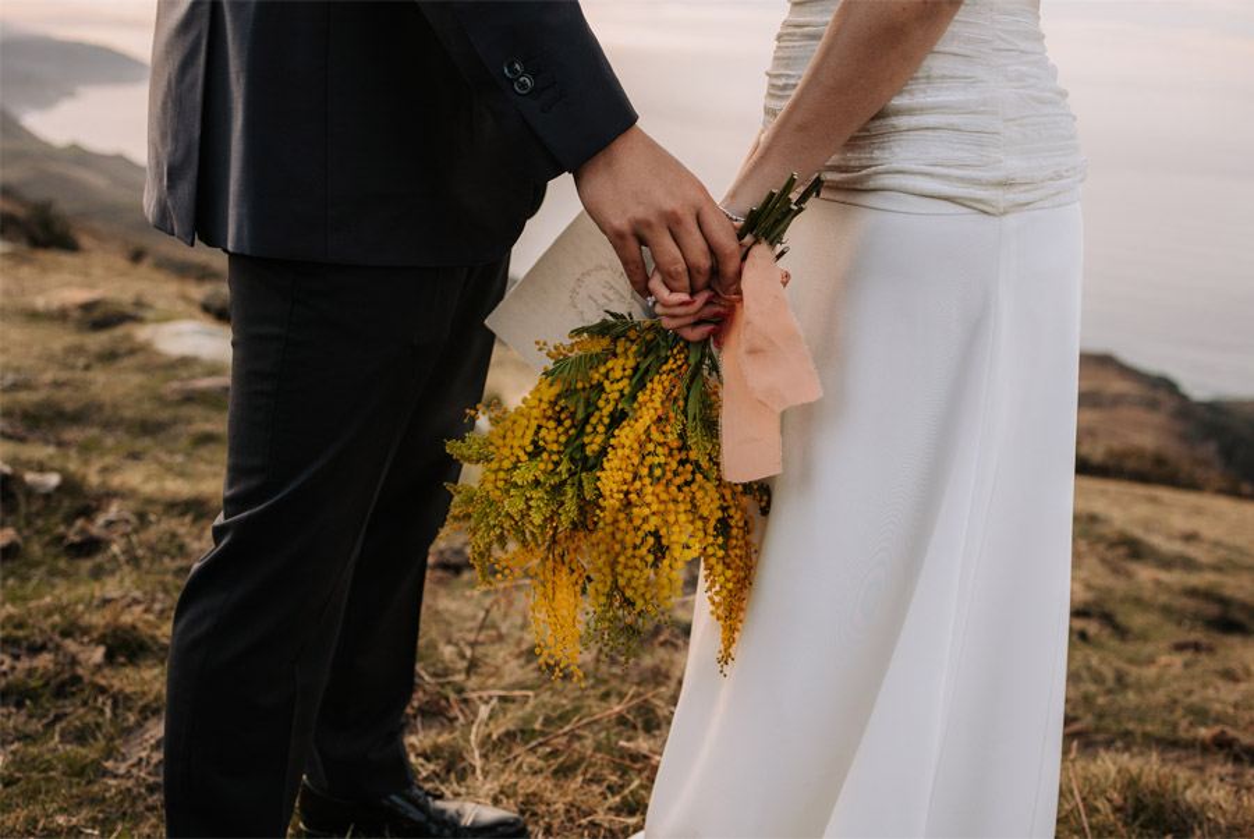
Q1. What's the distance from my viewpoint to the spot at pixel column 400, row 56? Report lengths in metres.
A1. 1.57

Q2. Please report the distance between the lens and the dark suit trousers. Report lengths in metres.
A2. 1.68

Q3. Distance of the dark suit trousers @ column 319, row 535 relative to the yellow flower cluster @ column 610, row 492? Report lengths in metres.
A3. 0.32

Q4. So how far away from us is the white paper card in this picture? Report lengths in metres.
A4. 1.70

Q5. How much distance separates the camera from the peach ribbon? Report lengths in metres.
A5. 1.57

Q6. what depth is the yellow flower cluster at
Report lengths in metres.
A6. 1.60

